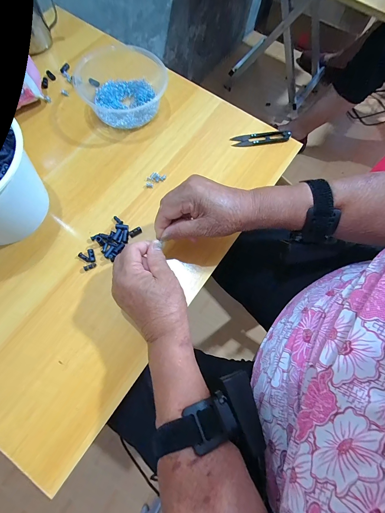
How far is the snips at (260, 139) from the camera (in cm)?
43.3
